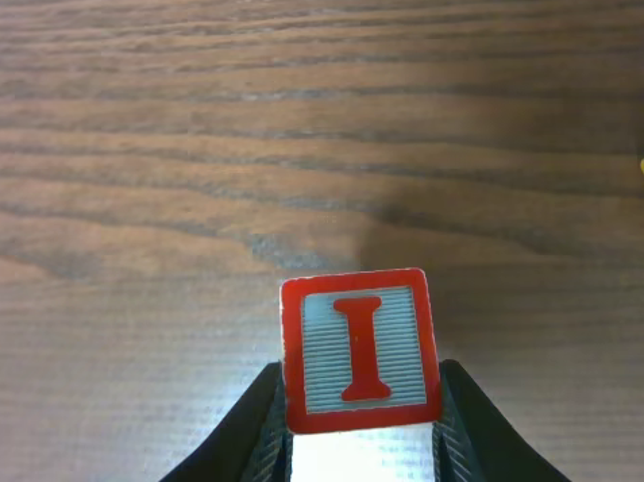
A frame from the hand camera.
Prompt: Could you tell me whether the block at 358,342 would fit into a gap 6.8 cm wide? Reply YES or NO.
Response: YES

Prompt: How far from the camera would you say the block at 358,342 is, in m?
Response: 0.087 m

